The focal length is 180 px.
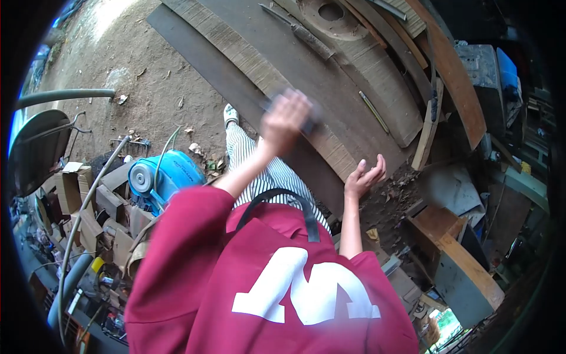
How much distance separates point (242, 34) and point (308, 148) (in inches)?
12.43

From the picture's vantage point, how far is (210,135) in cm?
112.3

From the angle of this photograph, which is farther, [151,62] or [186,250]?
[151,62]

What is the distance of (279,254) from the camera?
0.724 ft

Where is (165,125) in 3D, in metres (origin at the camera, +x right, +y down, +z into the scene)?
(-0.830, -0.366, 1.029)

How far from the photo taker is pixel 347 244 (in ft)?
1.280

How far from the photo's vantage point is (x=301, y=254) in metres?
0.241

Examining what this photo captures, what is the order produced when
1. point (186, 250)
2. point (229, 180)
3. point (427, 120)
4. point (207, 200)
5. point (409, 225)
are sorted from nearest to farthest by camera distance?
point (186, 250)
point (207, 200)
point (229, 180)
point (427, 120)
point (409, 225)

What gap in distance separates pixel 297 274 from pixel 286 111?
11.31 inches

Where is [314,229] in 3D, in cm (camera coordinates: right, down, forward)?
(6.3, 11.1, 37.6)

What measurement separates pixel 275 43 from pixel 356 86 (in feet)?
0.736

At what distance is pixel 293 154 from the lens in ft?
1.398

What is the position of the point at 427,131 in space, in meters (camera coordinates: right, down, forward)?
(0.433, -0.141, 0.412)

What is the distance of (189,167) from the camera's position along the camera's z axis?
104.0 centimetres

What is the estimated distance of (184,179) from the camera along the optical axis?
0.887 metres

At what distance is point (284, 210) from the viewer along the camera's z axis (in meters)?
0.421

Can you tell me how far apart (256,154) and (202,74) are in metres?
0.233

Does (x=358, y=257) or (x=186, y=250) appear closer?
(x=186, y=250)

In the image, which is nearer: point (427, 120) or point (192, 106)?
point (427, 120)

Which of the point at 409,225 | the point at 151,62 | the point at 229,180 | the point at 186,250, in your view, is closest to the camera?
the point at 186,250

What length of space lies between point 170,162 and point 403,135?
1.070 metres

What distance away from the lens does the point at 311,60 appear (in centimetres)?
35.2

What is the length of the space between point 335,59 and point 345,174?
291 millimetres
